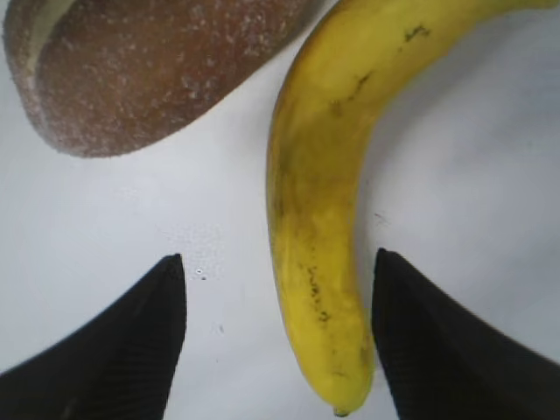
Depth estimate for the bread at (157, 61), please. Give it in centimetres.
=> Maybe 11.3 cm.
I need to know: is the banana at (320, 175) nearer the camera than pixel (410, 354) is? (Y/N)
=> N.
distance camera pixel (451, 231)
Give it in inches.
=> Maybe 7.5 in.
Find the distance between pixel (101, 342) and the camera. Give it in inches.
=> That's 3.0 in.
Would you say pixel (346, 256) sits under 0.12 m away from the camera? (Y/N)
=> N.
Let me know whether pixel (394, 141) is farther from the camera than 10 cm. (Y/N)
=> Y.
